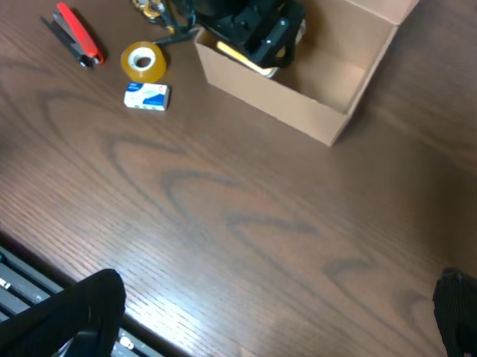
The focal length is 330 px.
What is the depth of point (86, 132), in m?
0.427
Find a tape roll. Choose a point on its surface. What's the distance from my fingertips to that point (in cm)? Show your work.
Where the fingertips would meet: at (273, 294), depth ≈ 9.5 cm
Tape roll: at (144, 65), depth ≈ 44.6 cm
Forward = object depth - fingertip depth = 44.6 - 9.5 = 35.1 cm
Right of the fingertips ≈ -17.9 cm
Down from the fingertips ≈ -18.5 cm
Straight-line distance = √(forward² + right² + down²) = √(35.1² + (-17.9)² + (-18.5)²) = 43.5 cm
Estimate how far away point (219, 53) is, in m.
0.359
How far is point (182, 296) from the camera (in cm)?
38.6
